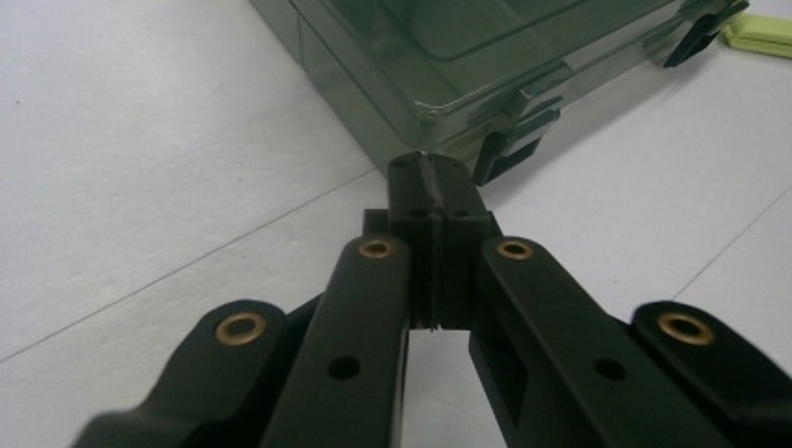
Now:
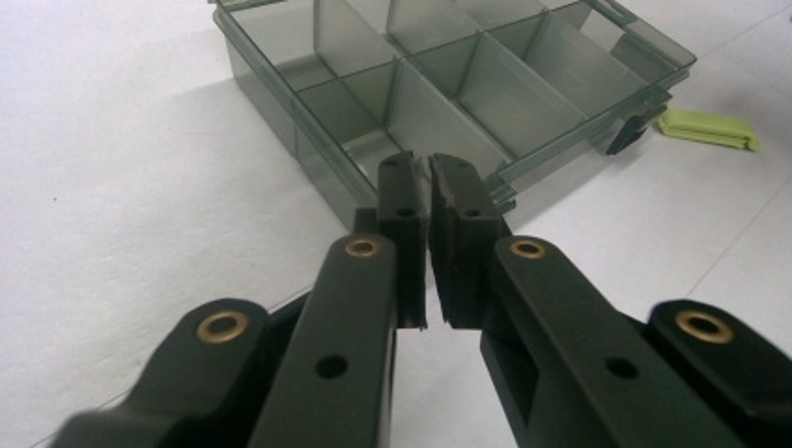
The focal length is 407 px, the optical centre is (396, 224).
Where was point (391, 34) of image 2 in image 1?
out of view
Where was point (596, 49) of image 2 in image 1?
out of view
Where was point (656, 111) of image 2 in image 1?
[734, 8]
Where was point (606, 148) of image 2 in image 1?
[664, 60]
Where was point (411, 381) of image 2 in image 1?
hidden
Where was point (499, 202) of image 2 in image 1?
[543, 109]
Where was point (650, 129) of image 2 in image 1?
[717, 40]
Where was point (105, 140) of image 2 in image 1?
[74, 39]
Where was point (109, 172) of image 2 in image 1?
[80, 76]
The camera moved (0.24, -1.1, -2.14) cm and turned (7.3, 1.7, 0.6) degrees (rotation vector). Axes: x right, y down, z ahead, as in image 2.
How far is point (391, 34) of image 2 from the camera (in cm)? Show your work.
In image 1: out of view, so can't triangulate
Estimated depth ≈ 23.5 cm
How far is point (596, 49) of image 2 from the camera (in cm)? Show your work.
In image 1: out of view, so can't triangulate
Estimated depth ≈ 19.5 cm
